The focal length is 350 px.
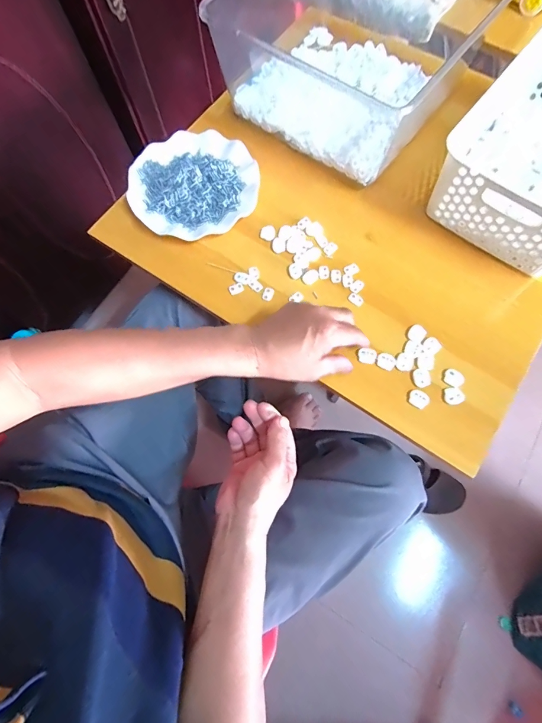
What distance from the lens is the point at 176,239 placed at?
495mm

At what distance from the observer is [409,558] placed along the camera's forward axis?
885 millimetres

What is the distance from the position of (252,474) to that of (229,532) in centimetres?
5.8

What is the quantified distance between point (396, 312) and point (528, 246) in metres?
0.17

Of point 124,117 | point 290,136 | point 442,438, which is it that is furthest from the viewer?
point 124,117

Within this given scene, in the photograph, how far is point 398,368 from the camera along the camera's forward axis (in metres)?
0.43

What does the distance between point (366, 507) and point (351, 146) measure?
0.48 metres

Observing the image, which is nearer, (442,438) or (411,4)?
(442,438)

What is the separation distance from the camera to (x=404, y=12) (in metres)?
0.64

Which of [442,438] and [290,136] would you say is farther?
[290,136]

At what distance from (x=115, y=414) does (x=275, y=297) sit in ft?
0.89

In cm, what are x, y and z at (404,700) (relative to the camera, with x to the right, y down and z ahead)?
(27.2, 68.9, 71.9)

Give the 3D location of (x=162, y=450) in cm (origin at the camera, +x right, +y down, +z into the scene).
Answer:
(-15.7, 12.9, 51.2)

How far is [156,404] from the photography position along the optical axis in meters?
0.51

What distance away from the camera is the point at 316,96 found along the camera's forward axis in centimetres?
52.5

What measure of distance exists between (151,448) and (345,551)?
29.0 cm

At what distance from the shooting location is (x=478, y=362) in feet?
1.43

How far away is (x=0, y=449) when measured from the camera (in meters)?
0.44

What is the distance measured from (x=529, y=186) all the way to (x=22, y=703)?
717 mm

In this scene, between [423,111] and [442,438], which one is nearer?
[442,438]

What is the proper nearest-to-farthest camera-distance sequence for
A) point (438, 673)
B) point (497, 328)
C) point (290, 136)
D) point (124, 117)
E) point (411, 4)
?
point (497, 328) → point (290, 136) → point (411, 4) → point (438, 673) → point (124, 117)

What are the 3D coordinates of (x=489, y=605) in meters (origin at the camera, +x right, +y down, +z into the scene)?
(0.494, 0.551, 0.798)

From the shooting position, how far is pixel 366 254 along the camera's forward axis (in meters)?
0.48
